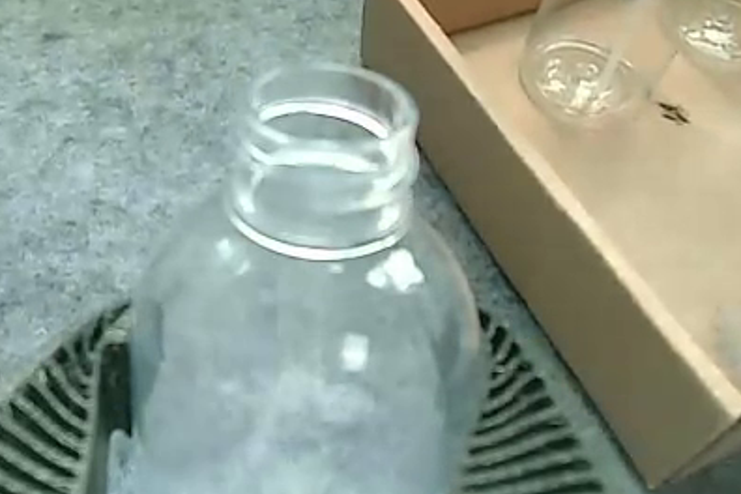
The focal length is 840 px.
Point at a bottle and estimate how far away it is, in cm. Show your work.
Location: (307, 378)
Endpoints: (133, 334), (479, 334)
Span in the image = 479 - 133 = 346 px
Real span ≈ 4.5 cm
Distance = focal length * real span / span in the image = 840 * 4.5 / 346 = 10.9 cm
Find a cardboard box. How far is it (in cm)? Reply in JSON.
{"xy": [678, 268], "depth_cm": 23.1}
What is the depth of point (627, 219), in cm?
24.1
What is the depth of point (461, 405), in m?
0.103
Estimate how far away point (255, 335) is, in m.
0.103
